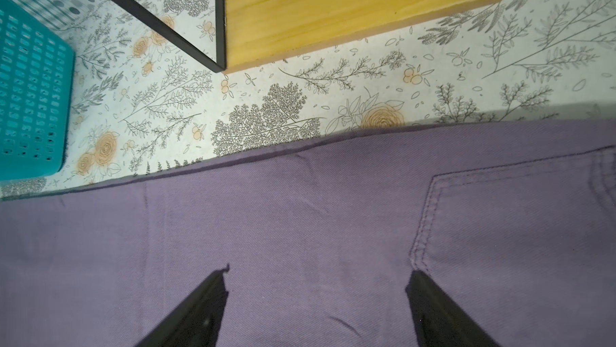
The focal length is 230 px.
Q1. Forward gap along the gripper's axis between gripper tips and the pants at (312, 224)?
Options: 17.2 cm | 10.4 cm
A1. 10.4 cm

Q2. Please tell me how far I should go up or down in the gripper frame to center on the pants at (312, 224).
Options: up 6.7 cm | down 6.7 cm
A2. down 6.7 cm

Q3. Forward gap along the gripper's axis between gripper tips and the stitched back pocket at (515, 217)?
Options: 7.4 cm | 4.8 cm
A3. 7.4 cm

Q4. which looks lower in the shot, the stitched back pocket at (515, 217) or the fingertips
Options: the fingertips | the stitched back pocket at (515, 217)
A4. the fingertips

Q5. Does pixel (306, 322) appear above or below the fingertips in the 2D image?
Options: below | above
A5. below

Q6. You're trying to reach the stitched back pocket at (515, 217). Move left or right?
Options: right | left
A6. right

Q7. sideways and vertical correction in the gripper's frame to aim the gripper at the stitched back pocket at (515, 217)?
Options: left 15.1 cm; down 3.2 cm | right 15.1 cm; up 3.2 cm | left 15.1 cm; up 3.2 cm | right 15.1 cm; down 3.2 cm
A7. right 15.1 cm; down 3.2 cm

